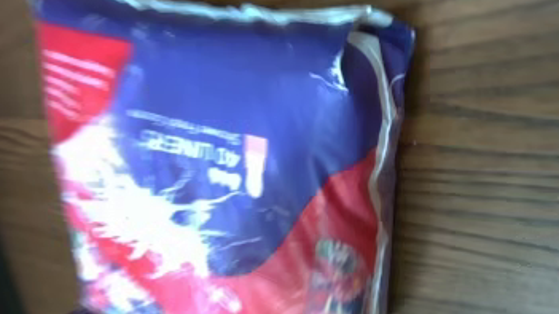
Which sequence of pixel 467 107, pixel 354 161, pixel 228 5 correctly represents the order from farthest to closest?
pixel 228 5, pixel 467 107, pixel 354 161

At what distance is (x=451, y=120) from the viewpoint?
0.520 ft

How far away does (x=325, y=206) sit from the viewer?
0.429 feet

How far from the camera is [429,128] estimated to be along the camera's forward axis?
16.4 cm

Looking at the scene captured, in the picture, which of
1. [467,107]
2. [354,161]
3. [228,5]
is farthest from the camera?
[228,5]

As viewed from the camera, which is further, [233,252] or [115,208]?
[115,208]

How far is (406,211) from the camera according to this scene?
7.04 inches

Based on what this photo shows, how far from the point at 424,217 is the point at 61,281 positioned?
0.270 m

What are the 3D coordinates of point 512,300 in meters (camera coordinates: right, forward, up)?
(0.078, 0.165, -0.048)

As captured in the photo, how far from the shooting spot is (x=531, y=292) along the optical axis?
16.0 centimetres

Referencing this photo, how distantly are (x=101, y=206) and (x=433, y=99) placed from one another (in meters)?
0.113

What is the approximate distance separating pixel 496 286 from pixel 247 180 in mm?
94

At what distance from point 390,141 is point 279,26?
0.042m

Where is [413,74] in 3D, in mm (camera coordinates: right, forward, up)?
(43, 162, 27)

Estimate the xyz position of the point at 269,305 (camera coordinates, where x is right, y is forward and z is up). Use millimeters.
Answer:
(-2, 147, -41)

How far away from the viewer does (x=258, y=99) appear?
12.9 centimetres

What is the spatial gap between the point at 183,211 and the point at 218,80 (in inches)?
1.54

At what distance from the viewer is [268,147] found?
0.432 feet

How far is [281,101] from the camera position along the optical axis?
0.126 metres

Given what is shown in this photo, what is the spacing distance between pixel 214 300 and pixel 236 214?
0.034 meters

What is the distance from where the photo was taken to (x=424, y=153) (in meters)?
0.168

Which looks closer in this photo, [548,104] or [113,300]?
[548,104]

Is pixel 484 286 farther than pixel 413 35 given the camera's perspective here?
Yes
